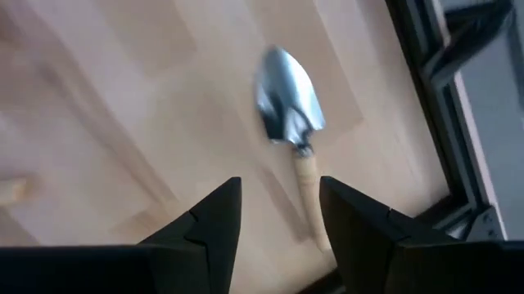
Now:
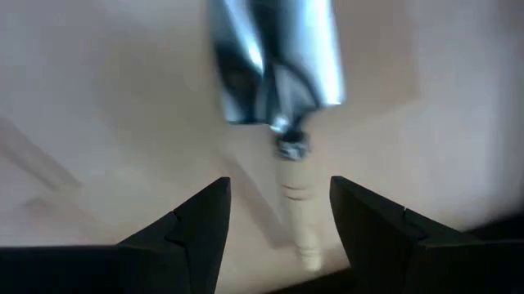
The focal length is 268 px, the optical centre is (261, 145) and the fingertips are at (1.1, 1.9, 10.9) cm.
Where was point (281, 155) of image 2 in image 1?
[298, 155]
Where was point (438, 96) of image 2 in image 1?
[374, 118]
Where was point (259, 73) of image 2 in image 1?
[284, 113]
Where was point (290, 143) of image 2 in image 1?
[303, 148]
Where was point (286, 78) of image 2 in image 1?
[294, 115]
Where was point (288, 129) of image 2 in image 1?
[301, 142]
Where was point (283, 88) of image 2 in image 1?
[296, 119]
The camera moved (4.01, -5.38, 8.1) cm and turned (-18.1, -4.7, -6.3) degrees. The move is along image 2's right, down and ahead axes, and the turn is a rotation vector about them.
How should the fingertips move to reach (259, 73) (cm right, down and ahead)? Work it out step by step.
In image 1: (284, 113)
Lens distortion: small
Without the rotation = (284, 113) rotated by (18.1, 4.7, 6.3) degrees = (318, 24)
Disparity in x = 318 - 259 = 59 px
Pixels from centre = 318 - 261 = 57 px
Depth = (focal length × move right - pixels from centre × move ahead) / disparity = (268 × 4.01 - 57 × 8.1) / 59 = (1074.68 - 461.7) / 59 = 612.98 / 59 = 10.4 cm
Right of the camera = (x - centre x) × depth / focal length = (259 - 261) × 10.4 / 268 = -0.1 cm
Down from the camera = (y - centre y) × depth / focal length = (73 - 145) × 10.4 / 268 = -2.8 cm
From the fingertips = (right, down, depth) - fingertips = (-0.1, -2.8, 10.4) - (1.1, 1.9, 10.9) = (-1.2, -4.7, -0.5) cm
If I closed now, would that point be between the fingertips? no
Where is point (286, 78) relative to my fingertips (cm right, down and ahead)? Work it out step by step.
In image 1: (294, 115)
Lens distortion: small
Without the rotation = (294, 115) rotated by (18.1, 4.7, 6.3) degrees = (329, 28)
Disparity in y = 28 - 78 = -50 px
Pixels from centre = 28 - 145 = -117 px
Depth = (focal length × move down - pixels from centre × move ahead) / disparity = (268 × (-5.38) - (-117) × 8.1) / (-50) = (-1441.84 - (-947.7)) / (-50) = -494.14 / (-50) = 9.9 cm
Right of the camera = (x - centre x) × depth / focal length = (286 - 261) × 9.9 / 268 = 0.9 cm
Down from the camera = (y - centre y) × depth / focal length = (78 - 145) × 9.9 / 268 = -2.5 cm
From the fingertips = (right, down, depth) - fingertips = (0.9, -2.5, 9.9) - (1.1, 1.9, 10.9) = (-0.2, -4.4, -1.0) cm
If I closed now, would that point be between the fingertips? no
